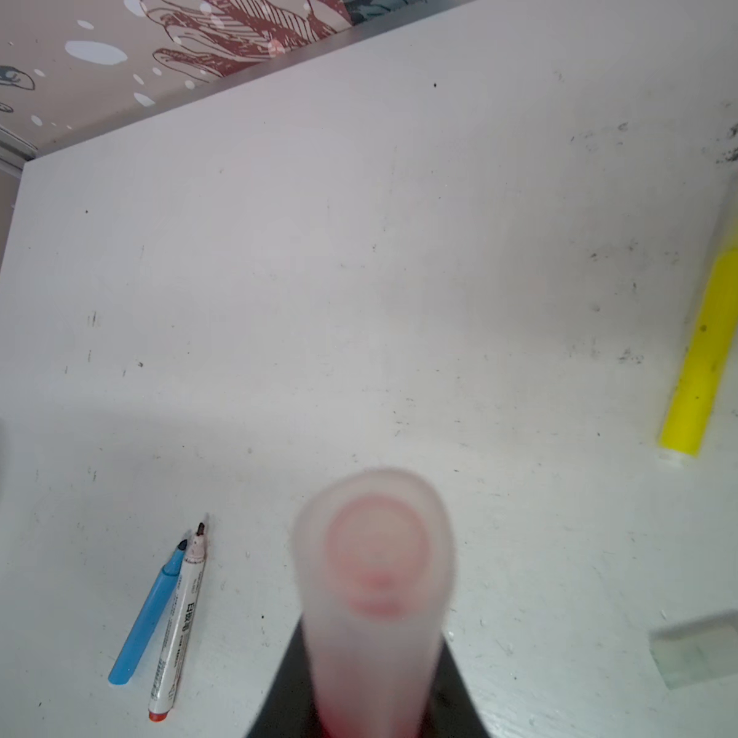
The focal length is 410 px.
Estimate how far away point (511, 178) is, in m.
0.264
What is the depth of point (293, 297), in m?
0.326
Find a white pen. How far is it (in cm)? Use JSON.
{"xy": [174, 649], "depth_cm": 30.1}
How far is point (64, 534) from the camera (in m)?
0.402
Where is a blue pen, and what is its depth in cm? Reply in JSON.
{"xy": [166, 582], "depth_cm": 31.9}
